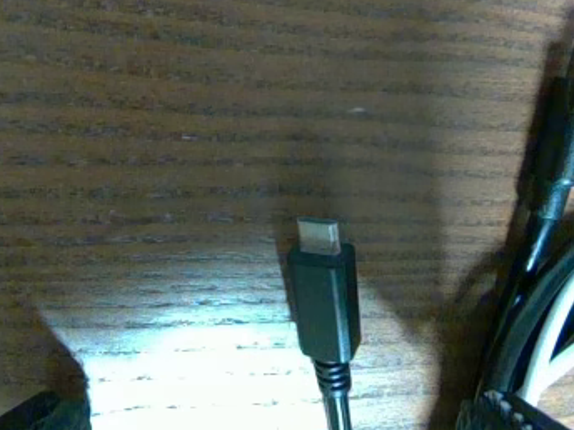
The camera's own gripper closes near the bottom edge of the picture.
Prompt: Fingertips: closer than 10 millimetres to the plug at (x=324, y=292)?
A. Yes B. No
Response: B. No

